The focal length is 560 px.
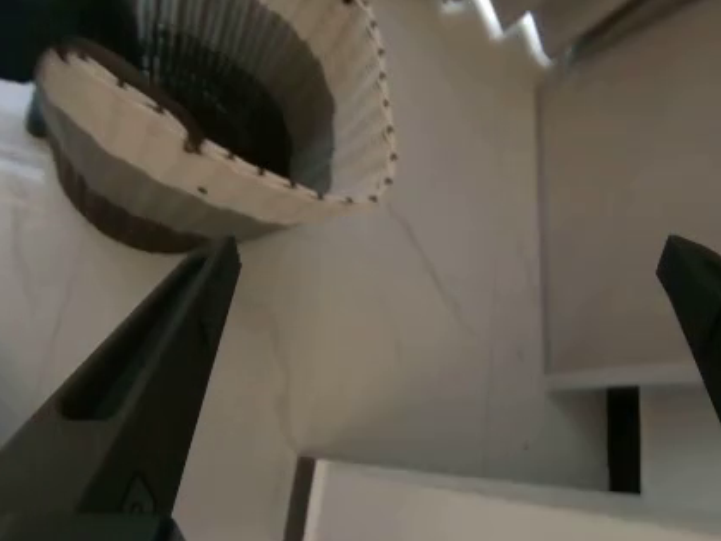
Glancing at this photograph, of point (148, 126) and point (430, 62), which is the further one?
point (430, 62)

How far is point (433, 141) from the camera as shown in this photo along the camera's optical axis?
1.264 metres

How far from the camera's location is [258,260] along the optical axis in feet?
3.408

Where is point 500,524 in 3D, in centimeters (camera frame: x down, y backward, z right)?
(28.6, -61.4, 15.8)

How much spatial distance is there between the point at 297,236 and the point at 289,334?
190mm

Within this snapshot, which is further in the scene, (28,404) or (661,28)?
(661,28)

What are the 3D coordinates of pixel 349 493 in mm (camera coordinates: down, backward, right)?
(336, -841, -15)

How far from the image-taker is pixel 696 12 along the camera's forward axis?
3.700 feet

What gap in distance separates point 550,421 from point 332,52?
0.940m

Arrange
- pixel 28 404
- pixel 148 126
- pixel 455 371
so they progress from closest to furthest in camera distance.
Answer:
pixel 148 126 → pixel 28 404 → pixel 455 371

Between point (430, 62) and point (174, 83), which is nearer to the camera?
point (174, 83)

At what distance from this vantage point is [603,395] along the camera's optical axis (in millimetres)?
1349

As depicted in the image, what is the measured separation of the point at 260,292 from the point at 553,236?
73.6cm

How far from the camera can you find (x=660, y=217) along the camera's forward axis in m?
1.107

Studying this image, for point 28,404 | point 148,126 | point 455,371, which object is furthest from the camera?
point 455,371

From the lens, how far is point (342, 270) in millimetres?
1109

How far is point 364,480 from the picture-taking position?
826 mm

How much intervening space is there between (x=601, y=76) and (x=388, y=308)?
0.787m

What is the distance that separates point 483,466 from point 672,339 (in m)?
0.461

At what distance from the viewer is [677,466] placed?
3.868 feet

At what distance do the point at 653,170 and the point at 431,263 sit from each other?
0.517 metres

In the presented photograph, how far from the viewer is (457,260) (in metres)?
1.233

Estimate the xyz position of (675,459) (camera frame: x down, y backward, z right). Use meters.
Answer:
(0.423, -1.183, 0.705)
